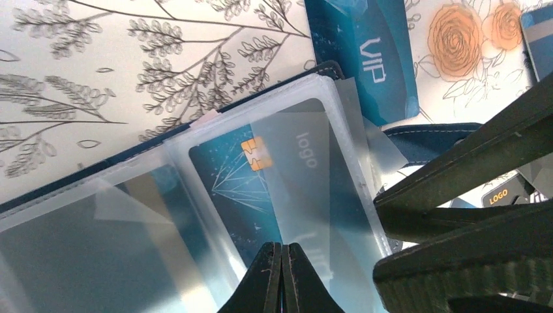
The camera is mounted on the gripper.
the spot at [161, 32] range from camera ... 10.7 centimeters
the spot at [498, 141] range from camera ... 7.0 centimeters
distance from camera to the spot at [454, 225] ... 8.6 centimeters
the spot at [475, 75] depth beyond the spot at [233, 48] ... 4.2 centimeters
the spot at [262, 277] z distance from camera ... 6.7 centimeters
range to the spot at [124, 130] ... 10.6 centimeters
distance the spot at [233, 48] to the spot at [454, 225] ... 10.2 centimeters
